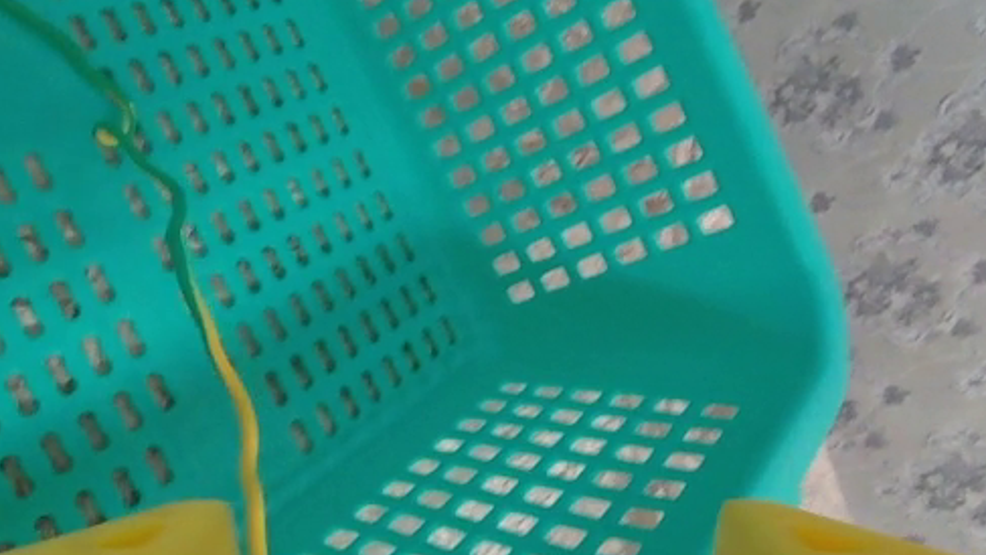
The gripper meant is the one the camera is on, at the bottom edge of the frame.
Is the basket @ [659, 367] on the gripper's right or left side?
right
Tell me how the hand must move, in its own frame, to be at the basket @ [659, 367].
right by 0.052 meters / down by 0.054 meters / forward by 0.116 meters
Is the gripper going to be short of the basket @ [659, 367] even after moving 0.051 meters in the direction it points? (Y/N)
Y
